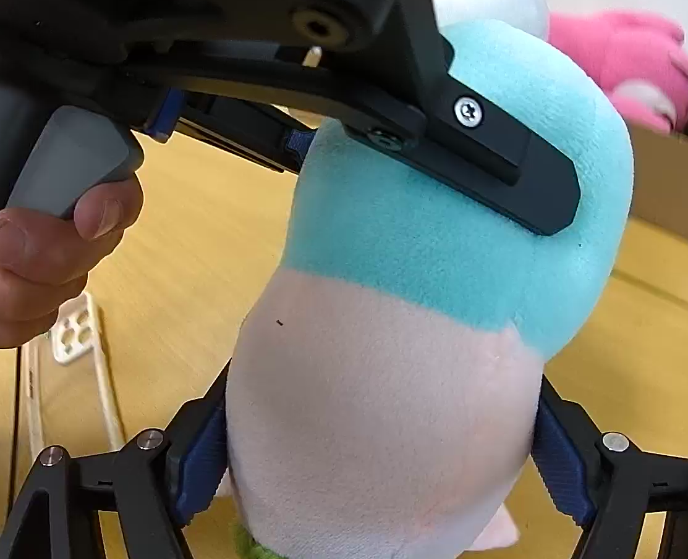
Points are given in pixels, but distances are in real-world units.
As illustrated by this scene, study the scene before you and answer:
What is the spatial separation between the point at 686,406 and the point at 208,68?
25.2cm

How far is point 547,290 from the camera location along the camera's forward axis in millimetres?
76

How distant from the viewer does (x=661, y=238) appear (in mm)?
216

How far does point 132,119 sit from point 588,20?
0.505 m

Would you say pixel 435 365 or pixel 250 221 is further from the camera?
pixel 250 221

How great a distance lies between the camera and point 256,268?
10.26 inches

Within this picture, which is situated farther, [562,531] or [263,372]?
[562,531]

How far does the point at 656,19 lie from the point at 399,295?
0.538 meters

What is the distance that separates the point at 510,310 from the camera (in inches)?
3.01

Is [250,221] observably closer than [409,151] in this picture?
No

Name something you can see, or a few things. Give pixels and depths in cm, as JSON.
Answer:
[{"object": "pale phone case", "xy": [76, 333], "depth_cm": 24.1}]

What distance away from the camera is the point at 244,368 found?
0.289 ft

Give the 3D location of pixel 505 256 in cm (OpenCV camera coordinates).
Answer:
(3.4, -0.5, 7.4)

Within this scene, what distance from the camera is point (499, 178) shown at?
0.068 meters

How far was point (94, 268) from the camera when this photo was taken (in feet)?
0.969

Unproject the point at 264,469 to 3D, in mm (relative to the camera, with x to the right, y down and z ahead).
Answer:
(-20, 47, 84)

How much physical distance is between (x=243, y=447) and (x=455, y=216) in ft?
0.245

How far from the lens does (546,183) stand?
6.9cm
